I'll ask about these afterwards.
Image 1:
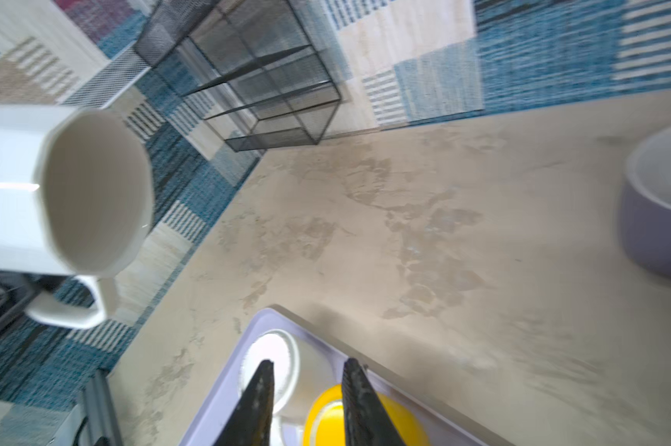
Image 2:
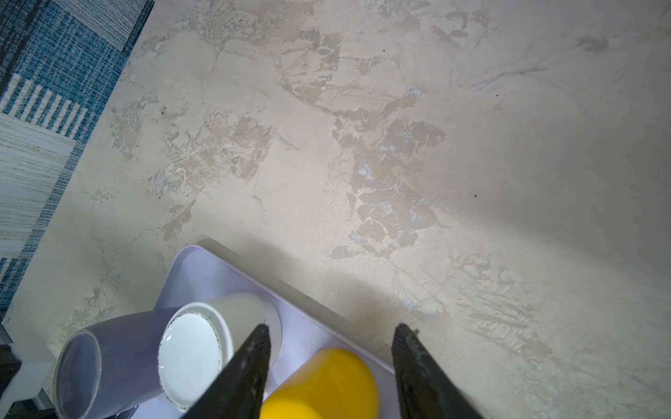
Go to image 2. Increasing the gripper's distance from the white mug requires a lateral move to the right.
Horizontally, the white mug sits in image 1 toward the left.
